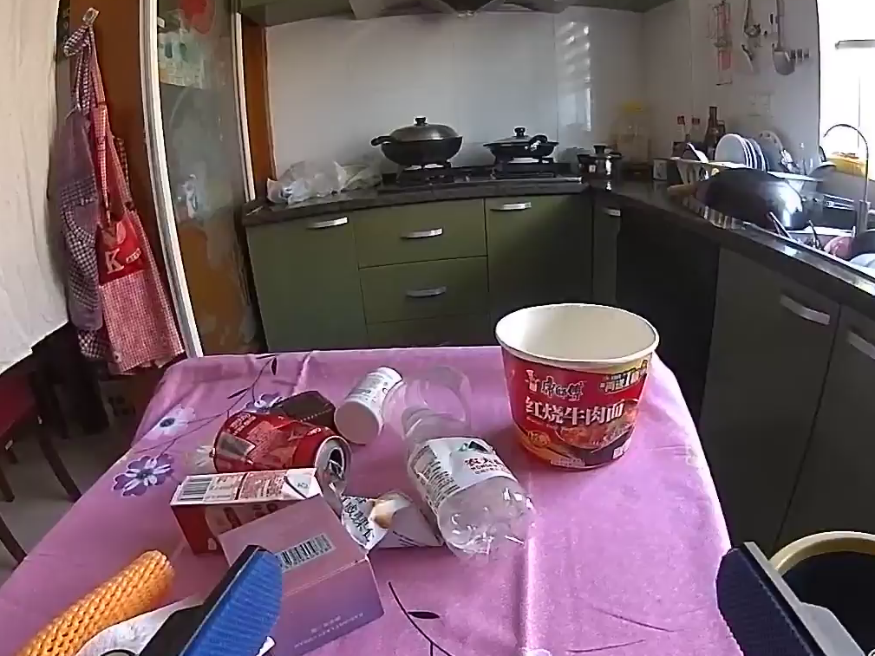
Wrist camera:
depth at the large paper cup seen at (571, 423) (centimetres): 41.9
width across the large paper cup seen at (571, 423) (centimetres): 10.9
